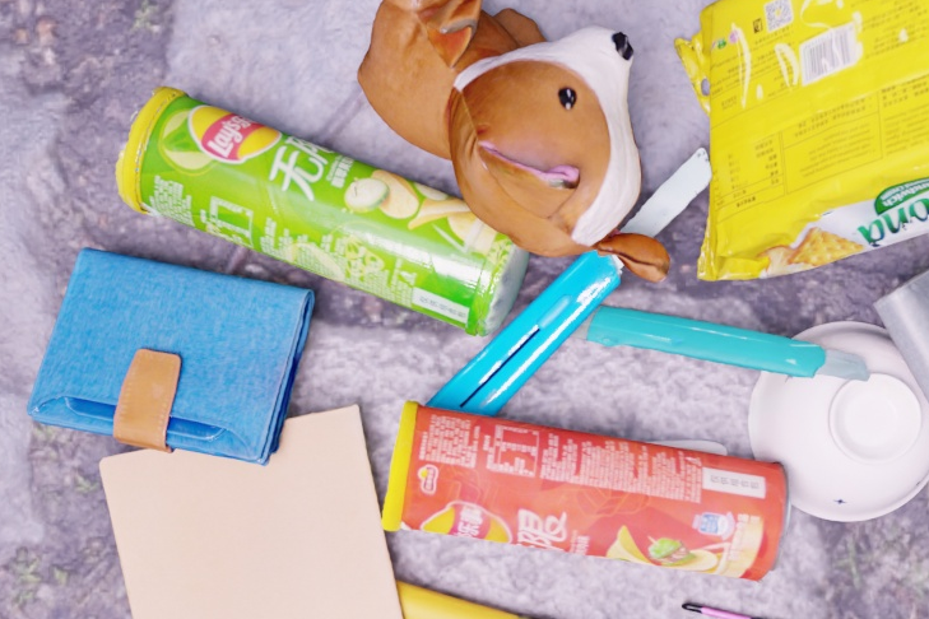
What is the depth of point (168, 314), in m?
0.62
